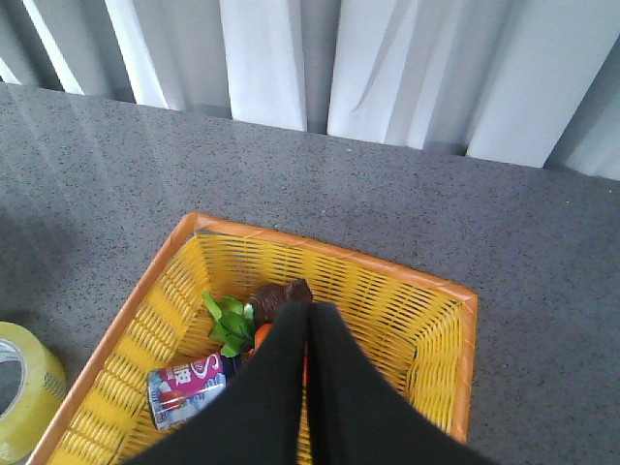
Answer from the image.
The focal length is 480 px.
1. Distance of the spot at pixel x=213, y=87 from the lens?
25.4in.
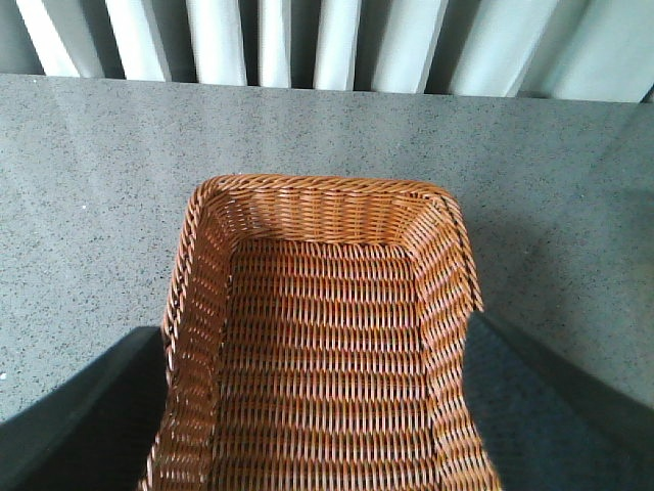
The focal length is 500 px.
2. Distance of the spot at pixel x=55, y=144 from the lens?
21.8in.
